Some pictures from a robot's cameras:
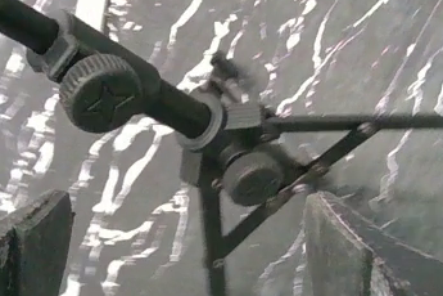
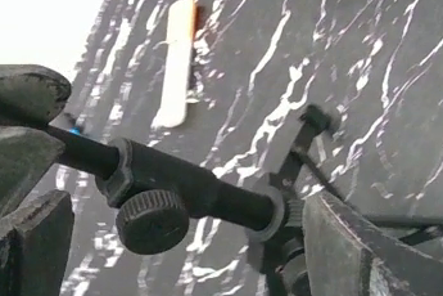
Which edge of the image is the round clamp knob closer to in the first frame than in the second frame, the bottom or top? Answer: top
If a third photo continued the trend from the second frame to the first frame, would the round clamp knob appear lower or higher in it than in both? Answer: higher
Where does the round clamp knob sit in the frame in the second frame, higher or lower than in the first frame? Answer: lower
